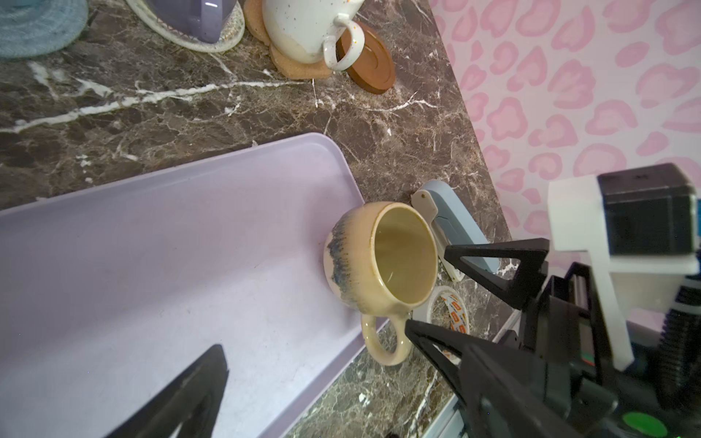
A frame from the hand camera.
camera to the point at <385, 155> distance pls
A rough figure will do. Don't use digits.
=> Thirty-seven centimetres
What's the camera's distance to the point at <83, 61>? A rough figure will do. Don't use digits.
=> Nineteen centimetres
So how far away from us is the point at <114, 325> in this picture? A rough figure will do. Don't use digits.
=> Seventeen centimetres
